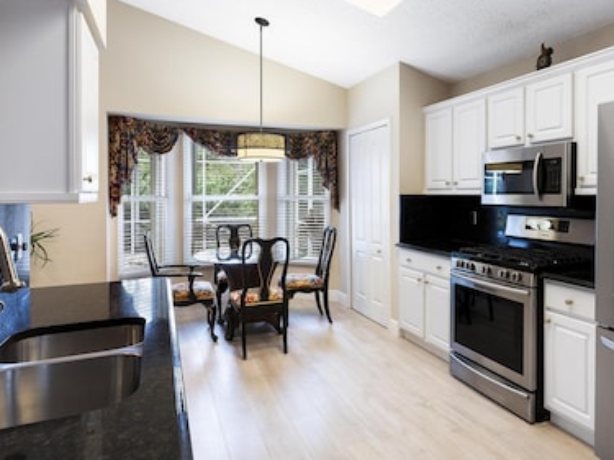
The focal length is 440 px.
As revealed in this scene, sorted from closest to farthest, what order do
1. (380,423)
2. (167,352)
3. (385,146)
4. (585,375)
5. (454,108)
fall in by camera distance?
(167,352)
(585,375)
(380,423)
(454,108)
(385,146)

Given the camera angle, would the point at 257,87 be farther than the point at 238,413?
Yes

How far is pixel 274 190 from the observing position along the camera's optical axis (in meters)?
5.71

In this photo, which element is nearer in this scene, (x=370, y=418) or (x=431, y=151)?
(x=370, y=418)

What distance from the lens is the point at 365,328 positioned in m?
4.44

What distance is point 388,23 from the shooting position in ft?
10.7

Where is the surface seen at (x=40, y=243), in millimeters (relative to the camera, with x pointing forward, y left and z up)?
(4275, 2367, -89)

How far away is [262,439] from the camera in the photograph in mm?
2565

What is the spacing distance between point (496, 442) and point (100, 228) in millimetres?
3820

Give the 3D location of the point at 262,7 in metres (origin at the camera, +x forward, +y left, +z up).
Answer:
(3.57, 0.35, 1.86)

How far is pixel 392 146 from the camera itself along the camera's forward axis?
4100 millimetres

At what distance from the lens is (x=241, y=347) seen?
13.1 feet

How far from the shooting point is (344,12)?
10.8 ft

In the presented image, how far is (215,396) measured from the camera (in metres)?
3.09

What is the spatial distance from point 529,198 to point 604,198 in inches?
32.6

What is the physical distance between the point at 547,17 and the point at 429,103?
4.78ft

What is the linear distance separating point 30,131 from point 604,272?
2.37 meters

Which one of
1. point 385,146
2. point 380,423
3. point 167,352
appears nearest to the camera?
point 167,352

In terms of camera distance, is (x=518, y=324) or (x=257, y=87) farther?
(x=257, y=87)

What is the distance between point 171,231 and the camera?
5.38 meters

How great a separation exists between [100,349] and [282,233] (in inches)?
161

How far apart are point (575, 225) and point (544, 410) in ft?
3.87

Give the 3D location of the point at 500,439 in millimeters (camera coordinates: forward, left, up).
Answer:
(2404, -1071, -1137)
